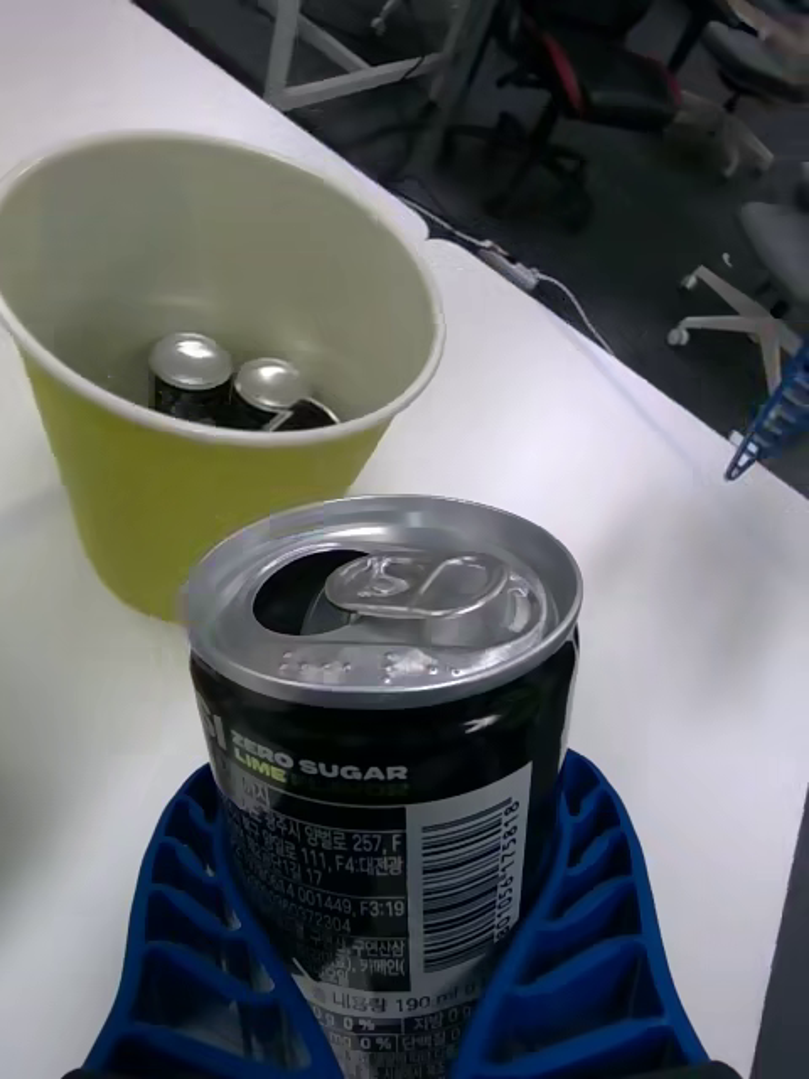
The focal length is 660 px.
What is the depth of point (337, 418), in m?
0.43
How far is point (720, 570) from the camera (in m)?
0.64
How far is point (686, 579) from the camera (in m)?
0.62
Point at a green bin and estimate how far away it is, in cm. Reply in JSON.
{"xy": [118, 474], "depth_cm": 29.5}
